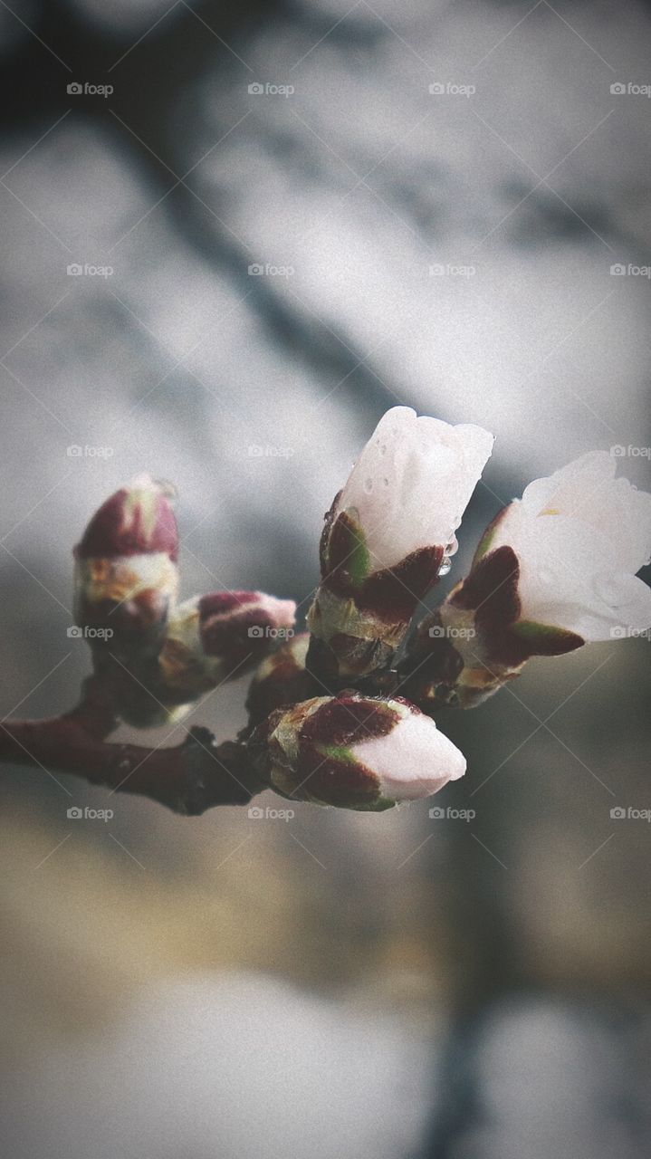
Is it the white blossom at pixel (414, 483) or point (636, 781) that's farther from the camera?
Point (636, 781).

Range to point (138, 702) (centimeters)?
About 10.8cm.

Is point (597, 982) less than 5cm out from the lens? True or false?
False.

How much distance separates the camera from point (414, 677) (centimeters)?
About 10.6cm.

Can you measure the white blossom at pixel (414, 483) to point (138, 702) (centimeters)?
About 2.5cm.

